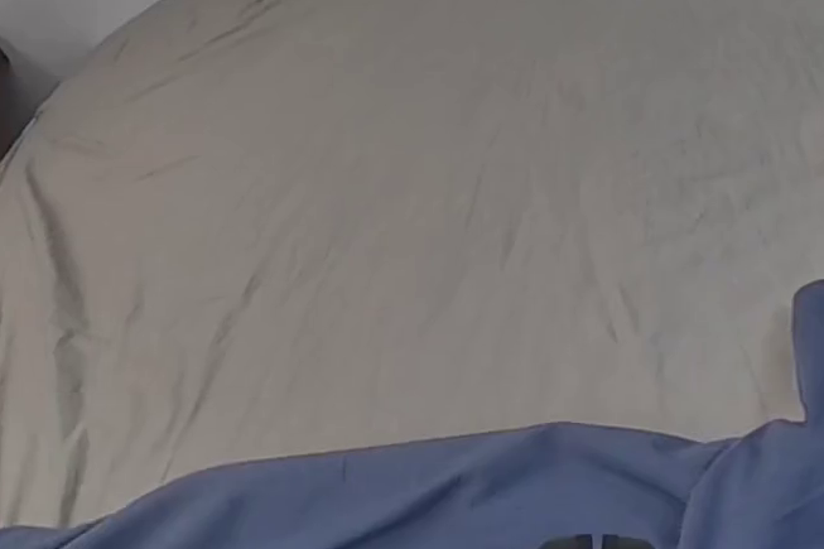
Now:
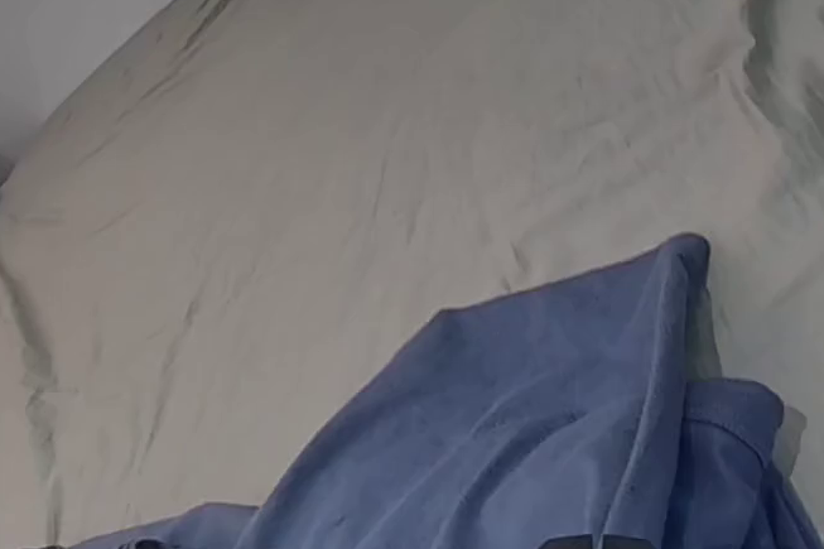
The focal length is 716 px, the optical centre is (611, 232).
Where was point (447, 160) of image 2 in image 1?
[551, 184]
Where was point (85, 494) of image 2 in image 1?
[112, 457]
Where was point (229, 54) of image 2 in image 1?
[308, 20]
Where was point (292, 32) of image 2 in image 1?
[380, 10]
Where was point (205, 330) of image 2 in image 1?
[266, 308]
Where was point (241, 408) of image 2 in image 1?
[303, 401]
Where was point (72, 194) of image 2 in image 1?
[122, 131]
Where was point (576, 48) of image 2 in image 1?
[696, 93]
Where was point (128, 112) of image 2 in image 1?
[191, 57]
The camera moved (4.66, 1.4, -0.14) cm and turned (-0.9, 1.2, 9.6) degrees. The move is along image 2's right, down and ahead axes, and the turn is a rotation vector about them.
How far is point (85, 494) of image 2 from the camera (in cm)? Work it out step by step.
Match in image 1: (112, 457)
Lens distortion: too large to triangulate
Depth ≈ 36.2 cm
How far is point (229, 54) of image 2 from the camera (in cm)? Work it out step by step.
Match in image 1: (308, 20)
Lens distortion: too large to triangulate
Depth ≈ 76.9 cm
